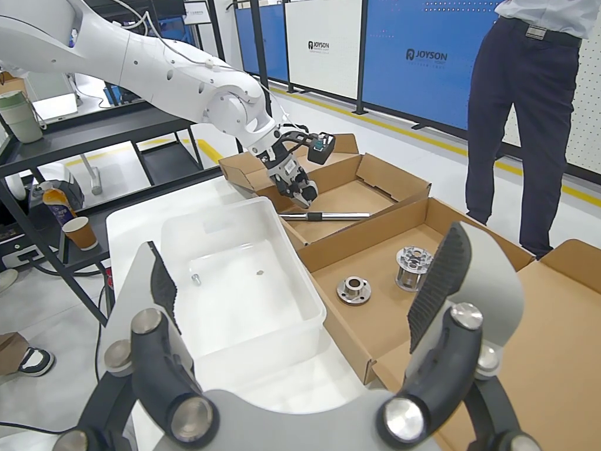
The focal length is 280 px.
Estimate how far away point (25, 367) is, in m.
0.902
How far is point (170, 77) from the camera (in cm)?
42.7
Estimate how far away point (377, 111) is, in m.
2.928
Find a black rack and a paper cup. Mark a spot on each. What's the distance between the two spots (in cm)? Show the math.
Black rack: at (169, 171), depth: about 172.9 cm
Paper cup: at (77, 229), depth: about 87.2 cm
Gap in the image plane: about 32.7 cm
Depth gap = 172.9 - 87.2 = 85.7 cm
Total distance = sqrt(gap in the image plane^2 + depth gap^2) = sqrt(32.7^2 + 85.7^2) = 91.7 cm
